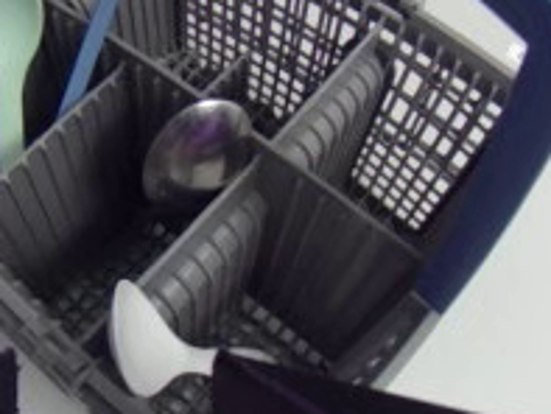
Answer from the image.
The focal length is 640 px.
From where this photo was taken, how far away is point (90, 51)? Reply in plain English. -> Measured from the camera, point (90, 51) is 17.6 cm away.
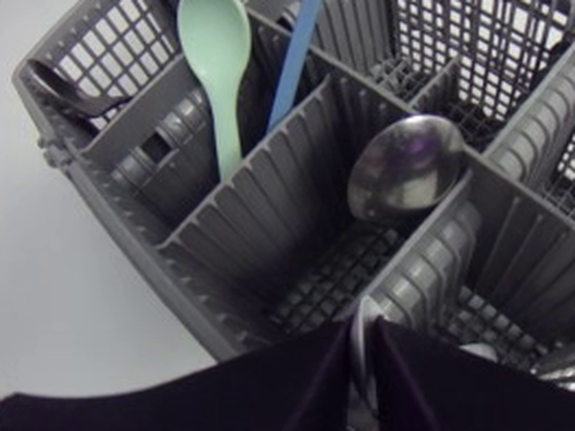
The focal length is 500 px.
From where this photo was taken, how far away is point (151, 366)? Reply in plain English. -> Measured from the camera, point (151, 366) is 24.0 cm away.
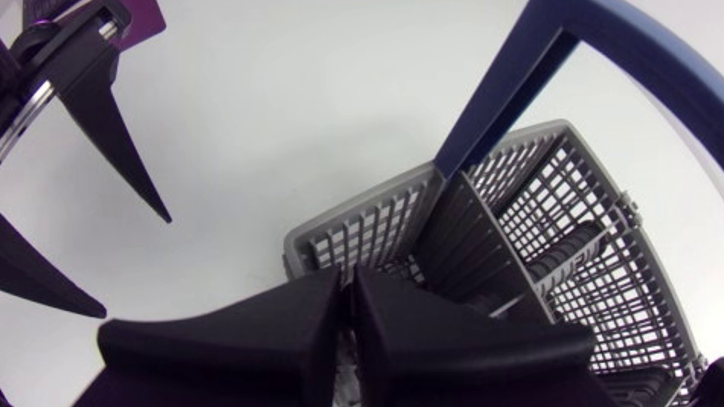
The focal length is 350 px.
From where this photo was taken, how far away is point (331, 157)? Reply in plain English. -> Measured from the camera, point (331, 157) is 27.6 cm away.
